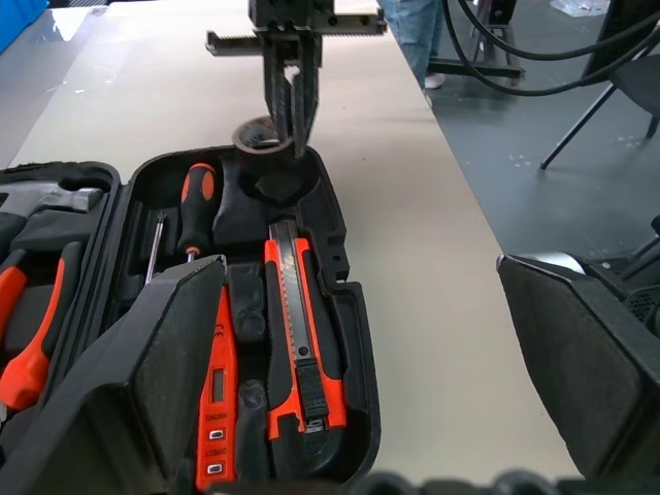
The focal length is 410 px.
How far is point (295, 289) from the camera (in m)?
0.231
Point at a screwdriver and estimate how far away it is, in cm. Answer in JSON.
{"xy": [200, 198], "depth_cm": 27.9}
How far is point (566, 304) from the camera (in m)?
0.074
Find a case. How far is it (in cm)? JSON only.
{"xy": [110, 425], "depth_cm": 5.9}
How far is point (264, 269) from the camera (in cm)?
24.5
